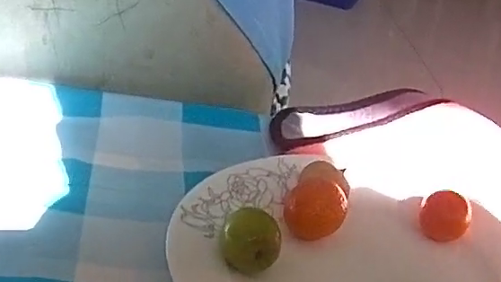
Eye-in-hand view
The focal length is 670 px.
**Question:** Would the green fruit near <252, 235> go between two walls 1 cm apart? Return a boolean.
**Answer:** False

**Question:** Does the small round orange fruit near <317, 207> stretch wider than 5 cm? Return a boolean.
**Answer:** False

**Question:** So how far away from us is the green fruit near <252, 235> in this picture? Tell me briefly.
**Answer:** Close to 31.2 cm.

